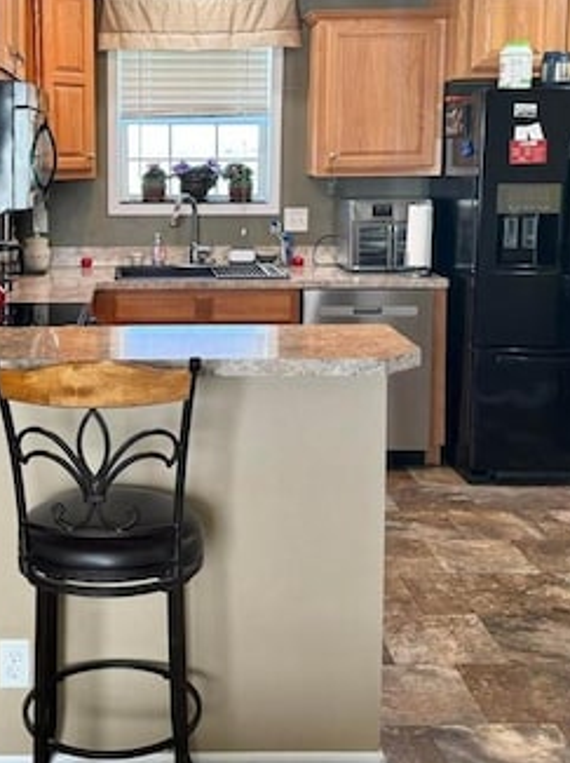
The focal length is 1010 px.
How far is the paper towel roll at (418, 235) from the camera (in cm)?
494.5
